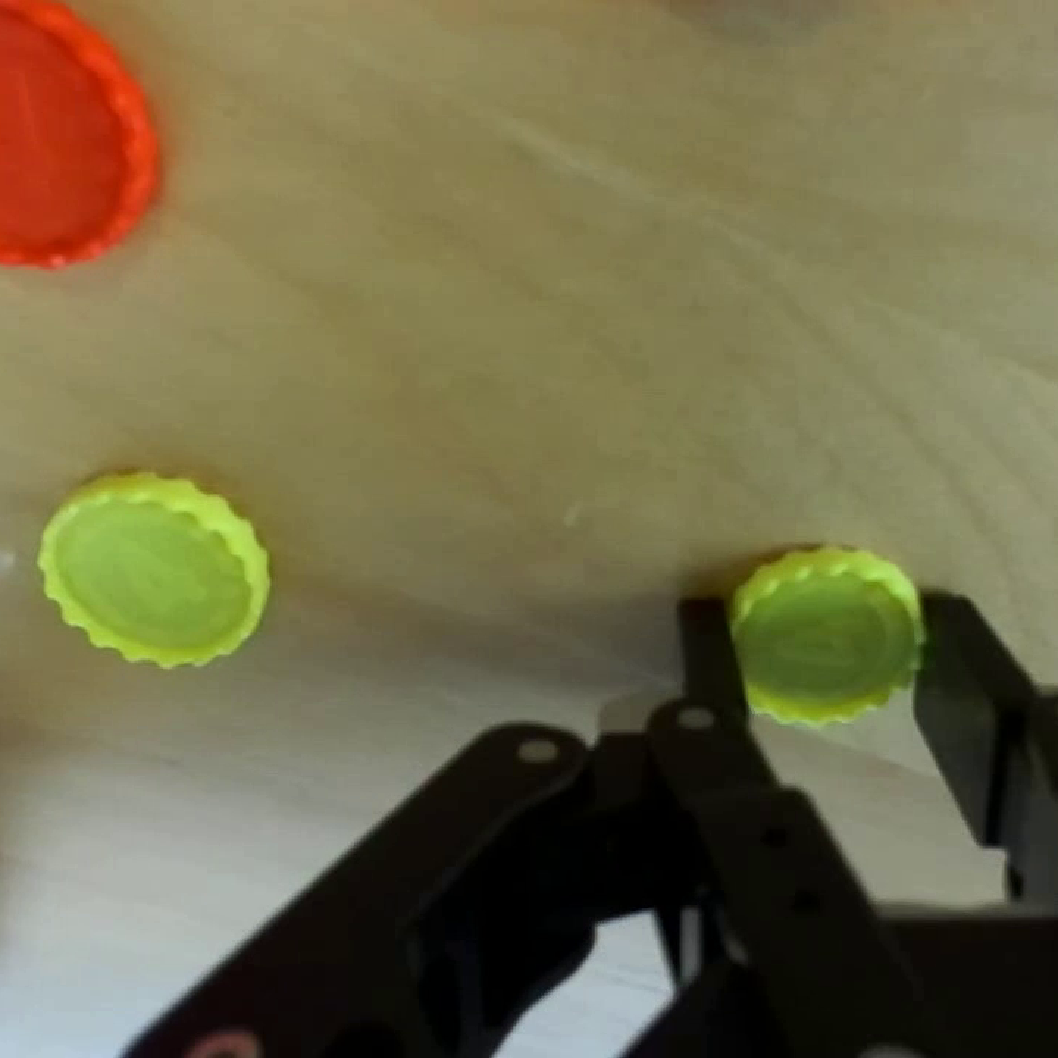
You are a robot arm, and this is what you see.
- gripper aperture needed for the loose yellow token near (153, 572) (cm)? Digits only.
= 3.3
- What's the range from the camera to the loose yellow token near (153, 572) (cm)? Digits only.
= 15.9
